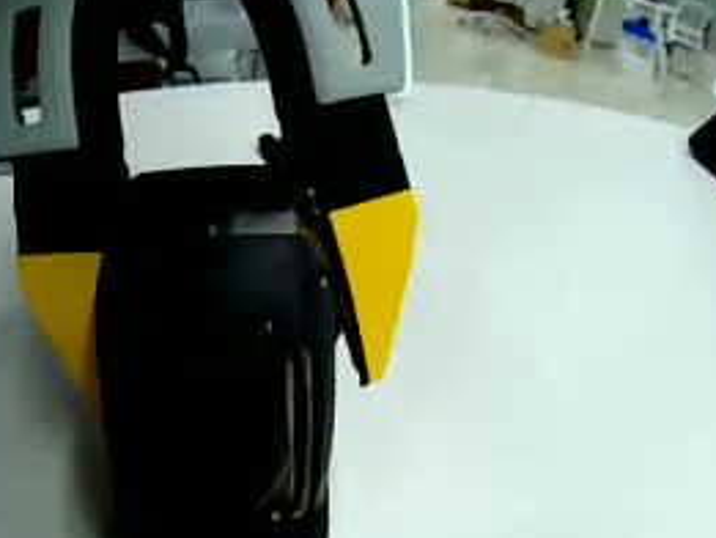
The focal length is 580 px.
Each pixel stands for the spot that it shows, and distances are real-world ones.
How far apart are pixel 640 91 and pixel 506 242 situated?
364.9 centimetres

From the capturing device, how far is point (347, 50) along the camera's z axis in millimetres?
122

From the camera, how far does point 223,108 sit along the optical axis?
1.439 feet

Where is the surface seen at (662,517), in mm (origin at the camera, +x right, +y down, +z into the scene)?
(100, 70, 153)

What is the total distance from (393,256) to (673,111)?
3672 millimetres

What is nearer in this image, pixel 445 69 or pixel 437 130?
pixel 437 130

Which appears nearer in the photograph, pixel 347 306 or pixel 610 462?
pixel 347 306

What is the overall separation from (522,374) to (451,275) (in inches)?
2.44

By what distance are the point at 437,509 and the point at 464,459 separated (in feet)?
0.066

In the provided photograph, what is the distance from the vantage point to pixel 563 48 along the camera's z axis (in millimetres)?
3763

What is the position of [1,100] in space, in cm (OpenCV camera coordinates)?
(-7.6, -4.2, 10.9)

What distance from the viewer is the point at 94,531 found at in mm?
131

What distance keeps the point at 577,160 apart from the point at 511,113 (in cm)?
8.1

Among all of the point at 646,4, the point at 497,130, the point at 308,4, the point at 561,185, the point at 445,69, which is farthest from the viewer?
the point at 646,4

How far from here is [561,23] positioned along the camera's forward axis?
147.45 inches

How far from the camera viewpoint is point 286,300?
0.331ft

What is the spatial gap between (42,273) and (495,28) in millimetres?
4347

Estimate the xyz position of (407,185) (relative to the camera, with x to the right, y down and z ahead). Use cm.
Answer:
(1.1, -1.9, 13.1)

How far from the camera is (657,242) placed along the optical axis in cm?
29.8

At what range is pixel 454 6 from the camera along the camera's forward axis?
169.38 inches

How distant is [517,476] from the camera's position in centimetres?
16.2

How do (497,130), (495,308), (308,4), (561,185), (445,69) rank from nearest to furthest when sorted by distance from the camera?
(308,4) → (495,308) → (561,185) → (497,130) → (445,69)

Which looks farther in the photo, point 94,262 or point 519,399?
point 519,399
